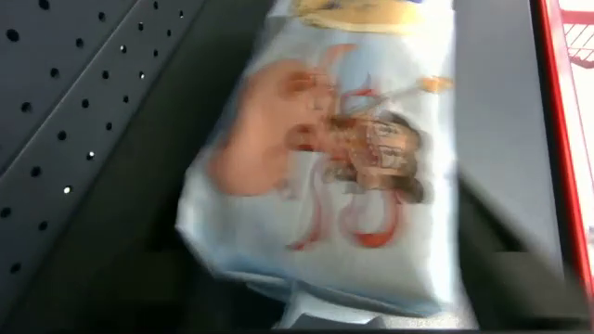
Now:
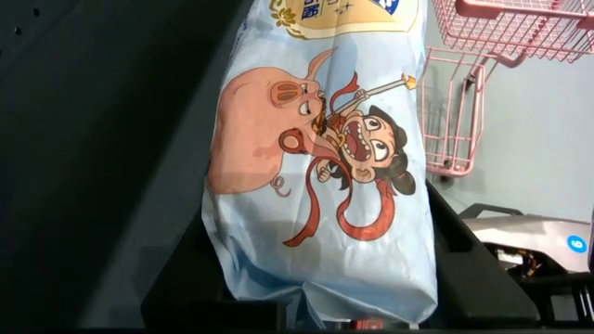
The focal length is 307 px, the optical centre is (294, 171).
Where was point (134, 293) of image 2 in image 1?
out of view
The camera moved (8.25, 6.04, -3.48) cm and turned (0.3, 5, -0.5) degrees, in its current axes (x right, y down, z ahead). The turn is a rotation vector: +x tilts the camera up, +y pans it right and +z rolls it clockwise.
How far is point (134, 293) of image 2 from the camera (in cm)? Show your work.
Same point in image 1: out of view, so can't triangulate
Depth ≈ 18.0 cm
